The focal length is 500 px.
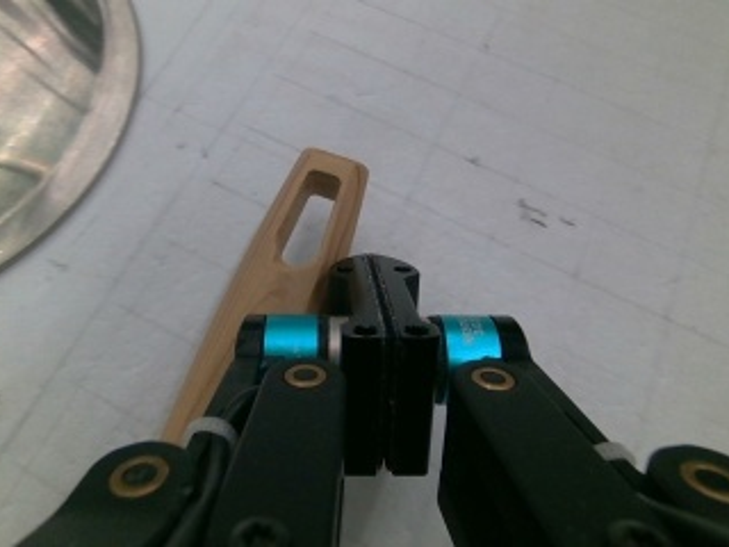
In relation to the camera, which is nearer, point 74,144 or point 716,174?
point 74,144

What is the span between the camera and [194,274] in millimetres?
120

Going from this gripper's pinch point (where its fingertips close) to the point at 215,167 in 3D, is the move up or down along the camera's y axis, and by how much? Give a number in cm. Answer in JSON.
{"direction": "up", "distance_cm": 3.6}

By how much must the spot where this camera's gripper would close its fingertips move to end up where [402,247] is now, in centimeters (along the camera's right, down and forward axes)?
(1.0, -1.4, 1.5)

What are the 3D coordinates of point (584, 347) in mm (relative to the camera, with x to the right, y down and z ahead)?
(53, 18, 126)

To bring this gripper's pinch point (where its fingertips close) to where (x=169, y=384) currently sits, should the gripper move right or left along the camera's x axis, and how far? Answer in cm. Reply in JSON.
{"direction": "left", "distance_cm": 4.4}

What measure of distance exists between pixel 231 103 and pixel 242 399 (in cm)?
10.0

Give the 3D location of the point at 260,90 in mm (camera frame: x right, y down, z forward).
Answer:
(-30, -53, 141)

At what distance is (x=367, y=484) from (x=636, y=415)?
66mm

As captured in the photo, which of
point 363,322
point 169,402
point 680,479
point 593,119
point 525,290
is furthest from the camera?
point 593,119

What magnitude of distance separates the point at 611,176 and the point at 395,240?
0.215 feet

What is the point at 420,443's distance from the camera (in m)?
0.077

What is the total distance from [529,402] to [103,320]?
9.7 centimetres

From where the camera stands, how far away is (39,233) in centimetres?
11.6

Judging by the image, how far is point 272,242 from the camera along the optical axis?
97 millimetres

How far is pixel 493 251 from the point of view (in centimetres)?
13.2

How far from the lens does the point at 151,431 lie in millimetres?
106

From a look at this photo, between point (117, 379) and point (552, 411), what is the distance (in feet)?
0.303

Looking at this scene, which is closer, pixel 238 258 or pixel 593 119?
pixel 238 258

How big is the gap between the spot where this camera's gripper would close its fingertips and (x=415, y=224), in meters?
0.030

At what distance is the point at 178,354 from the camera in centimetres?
11.3

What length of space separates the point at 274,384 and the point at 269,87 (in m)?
0.105

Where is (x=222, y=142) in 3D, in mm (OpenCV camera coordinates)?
(-39, -36, 133)

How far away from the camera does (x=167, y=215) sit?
12.4 centimetres

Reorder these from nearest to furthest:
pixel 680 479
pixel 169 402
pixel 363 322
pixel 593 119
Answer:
pixel 680 479
pixel 363 322
pixel 169 402
pixel 593 119

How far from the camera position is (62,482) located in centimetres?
10.0

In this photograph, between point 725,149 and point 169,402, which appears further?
point 725,149
